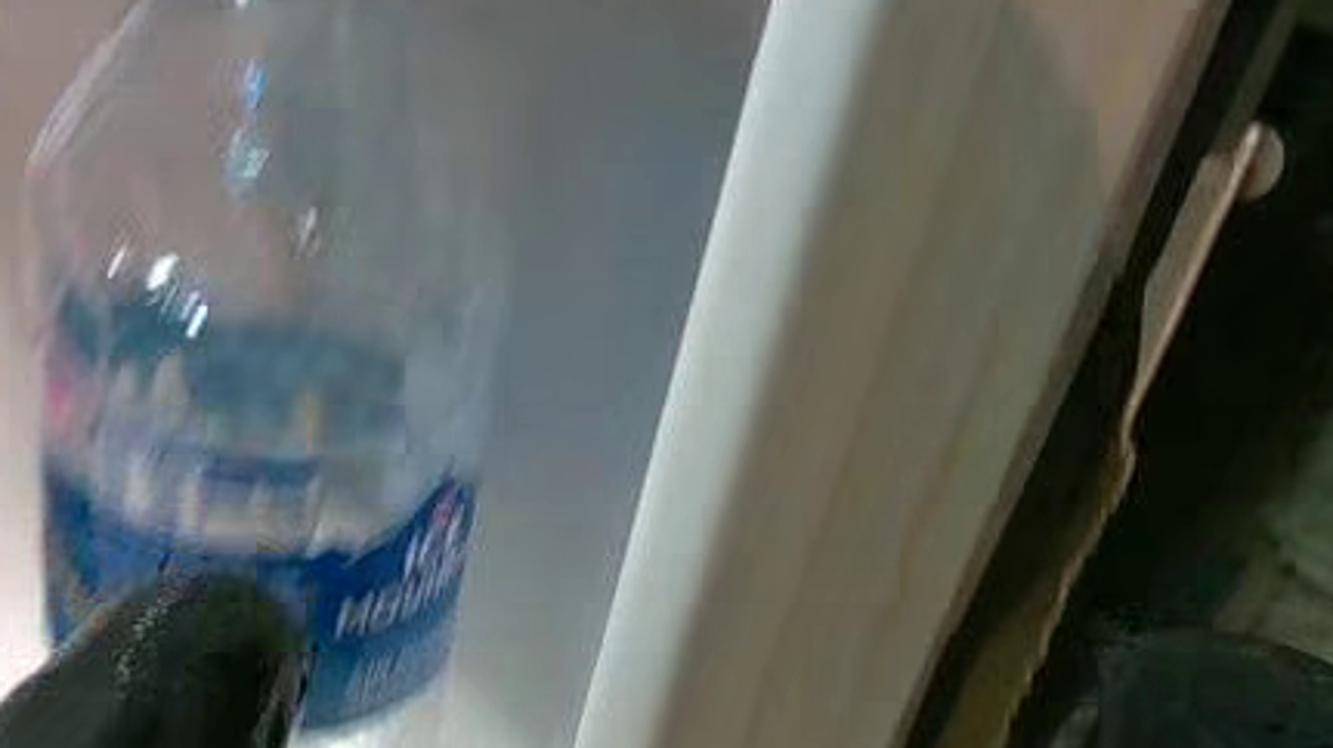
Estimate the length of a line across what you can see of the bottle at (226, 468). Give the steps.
Actual span ≈ 5.8 cm
Edges: (48, 478), (477, 455)
Span in the image = √((477 − 48)² + (478 − 455)²) = 430 px
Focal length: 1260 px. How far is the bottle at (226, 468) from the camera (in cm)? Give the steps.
Distance from the camera = focal length × actual span / span in the image = 1260 × 5.8 / 430 = 17.0 cm
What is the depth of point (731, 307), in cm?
14.3
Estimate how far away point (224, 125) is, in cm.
15.1
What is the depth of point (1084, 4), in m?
0.172
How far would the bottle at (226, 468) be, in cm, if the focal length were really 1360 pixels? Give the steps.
Distance from the camera = focal length × actual span / span in the image = 1360 × 5.8 / 430 = 18.3 cm
